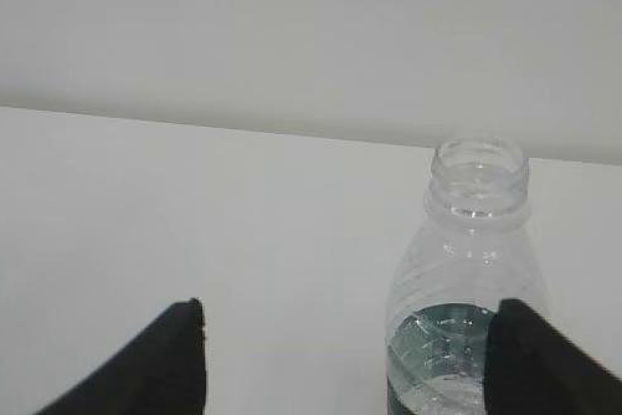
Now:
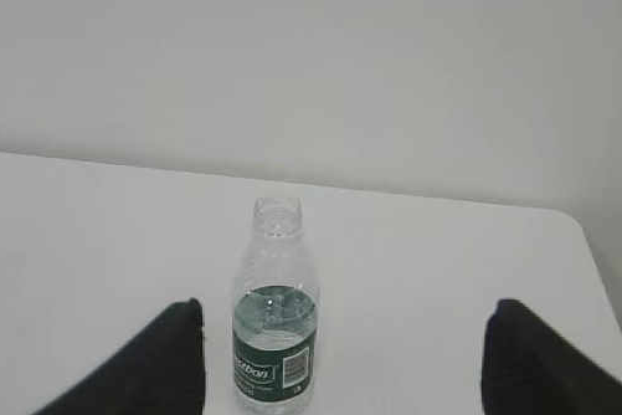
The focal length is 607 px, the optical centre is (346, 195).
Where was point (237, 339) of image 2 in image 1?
[396, 400]
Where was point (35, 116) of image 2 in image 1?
[147, 79]
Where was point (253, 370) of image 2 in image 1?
out of view
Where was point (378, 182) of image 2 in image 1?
[583, 153]
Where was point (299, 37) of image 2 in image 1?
out of view
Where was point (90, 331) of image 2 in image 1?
hidden
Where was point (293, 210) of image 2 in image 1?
[511, 168]
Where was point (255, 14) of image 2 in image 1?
out of view
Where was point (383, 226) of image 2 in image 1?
[599, 215]
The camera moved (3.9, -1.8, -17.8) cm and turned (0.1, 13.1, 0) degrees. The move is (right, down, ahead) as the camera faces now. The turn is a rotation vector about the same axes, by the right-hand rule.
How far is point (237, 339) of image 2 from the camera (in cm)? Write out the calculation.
In image 1: (396, 400)
Lens distortion: small
With the camera's turn undone = (396, 400) rotated by (-0.1, -13.1, 0) degrees = (256, 403)
Parallax in y = 403 - 339 = 64 px
Pixels from centre = 403 - 195 = 208 px
Depth = (focal length * move down - pixels from centre * move ahead) / parallax = (607 * (-1.8) - 208 * (-17.8)) / 64 = (-1092.6 - (-3702.4)) / 64 = 2609.8 / 64 = 40.8 cm
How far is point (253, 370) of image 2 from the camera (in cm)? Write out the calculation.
In image 1: out of view, so can't triangulate
Estimated depth ≈ 41.0 cm
